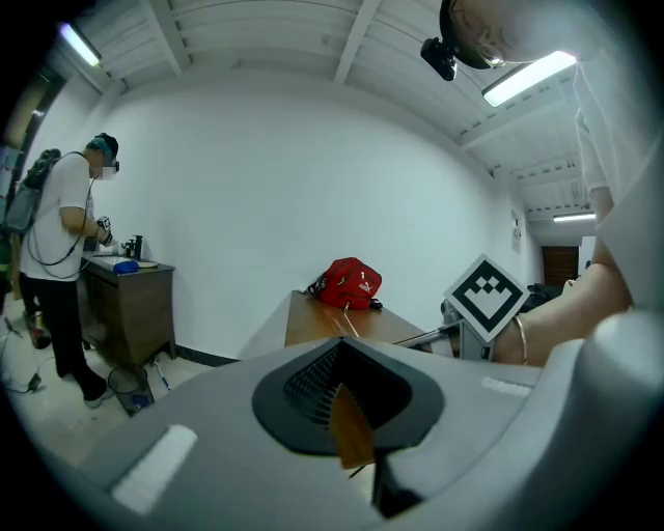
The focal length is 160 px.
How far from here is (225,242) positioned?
898 millimetres

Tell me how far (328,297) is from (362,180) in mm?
886

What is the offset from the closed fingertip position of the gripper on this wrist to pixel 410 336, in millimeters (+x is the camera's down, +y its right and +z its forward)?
(241, 298, 461)

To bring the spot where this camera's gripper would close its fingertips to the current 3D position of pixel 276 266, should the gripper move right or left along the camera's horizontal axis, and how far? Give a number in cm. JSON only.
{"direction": "left", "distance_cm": 39.3}

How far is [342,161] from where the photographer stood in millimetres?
1049

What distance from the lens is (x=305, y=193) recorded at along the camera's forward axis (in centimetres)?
100.2

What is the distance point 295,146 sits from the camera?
95.4cm

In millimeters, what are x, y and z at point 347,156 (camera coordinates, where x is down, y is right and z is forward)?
(-830, 90, 1055)

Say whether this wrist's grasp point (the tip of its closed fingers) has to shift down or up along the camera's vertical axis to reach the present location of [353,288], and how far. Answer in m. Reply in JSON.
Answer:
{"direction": "down", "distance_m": 0.082}

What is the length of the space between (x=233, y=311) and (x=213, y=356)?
454 millimetres

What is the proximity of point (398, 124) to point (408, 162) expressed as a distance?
43.7cm

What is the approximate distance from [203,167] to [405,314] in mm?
1963

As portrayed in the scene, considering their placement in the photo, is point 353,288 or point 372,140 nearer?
point 353,288

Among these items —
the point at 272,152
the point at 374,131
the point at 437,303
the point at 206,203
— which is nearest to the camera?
the point at 206,203

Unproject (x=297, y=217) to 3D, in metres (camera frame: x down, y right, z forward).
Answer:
(-0.315, -0.252, 1.001)

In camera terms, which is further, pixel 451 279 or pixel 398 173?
pixel 451 279

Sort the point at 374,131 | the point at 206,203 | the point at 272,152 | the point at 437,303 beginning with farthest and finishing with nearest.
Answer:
the point at 437,303 > the point at 374,131 > the point at 272,152 > the point at 206,203

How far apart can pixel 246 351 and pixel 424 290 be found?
5.105 feet

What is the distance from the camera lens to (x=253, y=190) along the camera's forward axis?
916 mm

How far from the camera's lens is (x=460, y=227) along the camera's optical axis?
141.2 centimetres

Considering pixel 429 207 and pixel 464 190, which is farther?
pixel 464 190

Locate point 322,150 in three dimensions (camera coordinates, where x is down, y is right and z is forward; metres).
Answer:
(-0.839, -0.097, 1.004)

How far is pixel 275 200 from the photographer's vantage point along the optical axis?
95.8 centimetres

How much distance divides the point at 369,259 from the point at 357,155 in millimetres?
831

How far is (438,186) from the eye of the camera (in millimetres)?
1303

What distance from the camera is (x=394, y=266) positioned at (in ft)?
3.971

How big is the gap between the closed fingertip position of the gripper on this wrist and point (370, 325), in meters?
0.612
